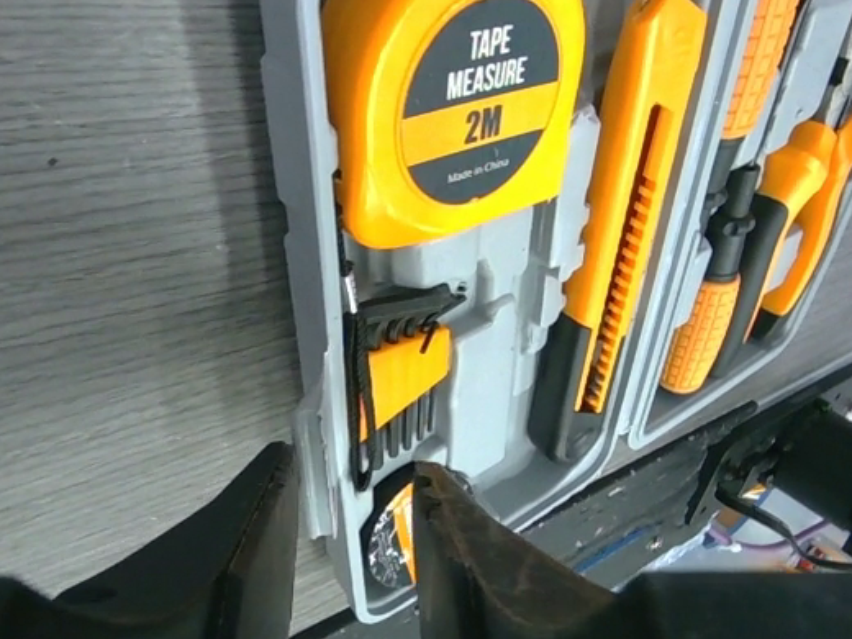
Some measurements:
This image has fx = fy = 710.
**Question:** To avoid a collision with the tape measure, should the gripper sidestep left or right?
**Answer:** Left.

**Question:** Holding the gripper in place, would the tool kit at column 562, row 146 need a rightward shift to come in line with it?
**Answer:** No.

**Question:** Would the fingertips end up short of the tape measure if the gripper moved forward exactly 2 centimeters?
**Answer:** Yes.

